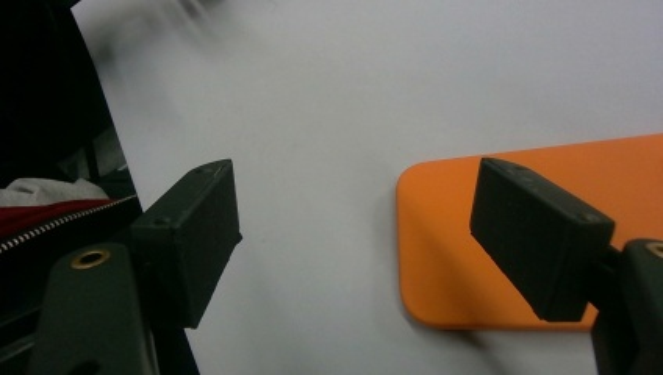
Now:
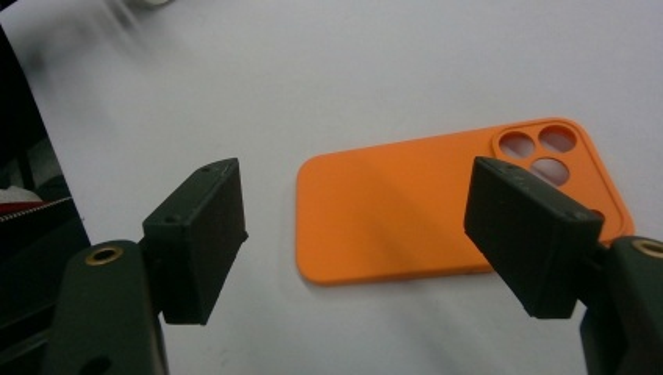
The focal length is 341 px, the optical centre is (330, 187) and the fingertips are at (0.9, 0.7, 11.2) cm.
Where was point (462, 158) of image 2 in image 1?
[625, 171]
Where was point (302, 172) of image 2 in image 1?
[402, 182]
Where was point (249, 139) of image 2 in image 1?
[331, 140]
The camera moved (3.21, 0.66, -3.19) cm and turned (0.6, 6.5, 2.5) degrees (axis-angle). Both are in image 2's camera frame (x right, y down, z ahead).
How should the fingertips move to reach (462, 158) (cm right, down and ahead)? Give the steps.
In image 1: (625, 171)
Lens distortion: small
With the camera's turn undone = (625, 171) rotated by (-0.6, -6.5, -2.5) degrees = (562, 165)
Parallax in x = 562 - 462 = 100 px
Pixels from centre = 562 - 330 = 232 px
Depth = (focal length * move right - pixels from centre * move ahead) / parallax = (341 * 3.21 - 232 * (-3.19)) / 100 = (1094.61 - (-740.08)) / 100 = 1834.69 / 100 = 18.3 cm
Right of the camera = (x - centre x) * depth / focal length = (462 - 330) * 18.3 / 341 = 7.1 cm
Down from the camera = (y - centre y) * depth / focal length = (158 - 187) * 18.3 / 341 = -1.6 cm
Offset = (right, down, depth) - fingertips = (7.1, -1.6, 18.3) - (0.9, 0.7, 11.2) = (6.2, -2.3, 7.1) cm
Between the fingers? no
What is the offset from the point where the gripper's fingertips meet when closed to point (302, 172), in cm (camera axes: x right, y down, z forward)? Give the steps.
In image 1: (402, 182)
Lens distortion: small
With the camera's turn undone = (402, 182) rotated by (-0.6, -6.5, -2.5) degrees = (362, 183)
Parallax in x = 362 - 302 = 60 px
Pixels from centre = 362 - 330 = 32 px
Depth = (focal length * move right - pixels from centre * move ahead) / parallax = (341 * 3.21 - 32 * (-3.19)) / 60 = (1094.61 - (-102.08)) / 60 = 1196.69 / 60 = 19.9 cm
Right of the camera = (x - centre x) * depth / focal length = (302 - 330) * 19.9 / 341 = -1.6 cm
Down from the camera = (y - centre y) * depth / focal length = (172 - 187) * 19.9 / 341 = -0.9 cm
Offset = (right, down, depth) - fingertips = (-1.6, -0.9, 19.9) - (0.9, 0.7, 11.2) = (-2.5, -1.6, 8.7) cm
Between the fingers? no
